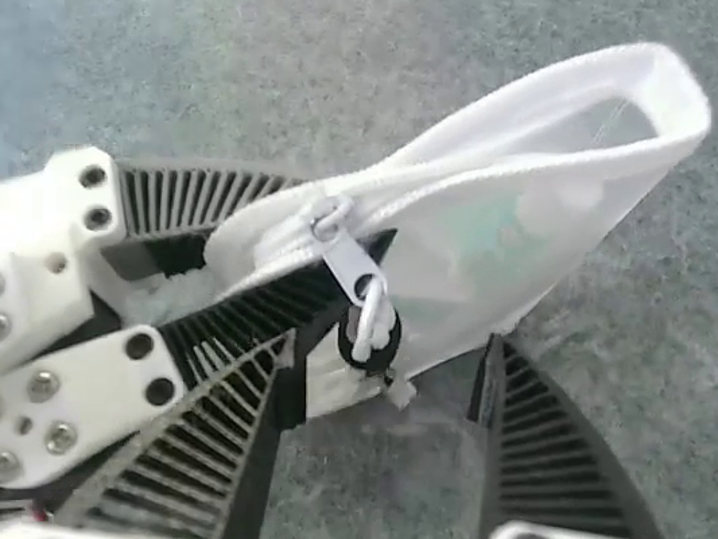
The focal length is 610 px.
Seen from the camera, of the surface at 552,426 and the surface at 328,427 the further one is the surface at 328,427.
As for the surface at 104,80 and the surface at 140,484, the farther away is the surface at 104,80.
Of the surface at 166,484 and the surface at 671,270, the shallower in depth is the surface at 166,484.
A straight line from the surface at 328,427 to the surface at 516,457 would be 23.5 centimeters long.
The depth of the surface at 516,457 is 9.8 centimeters.
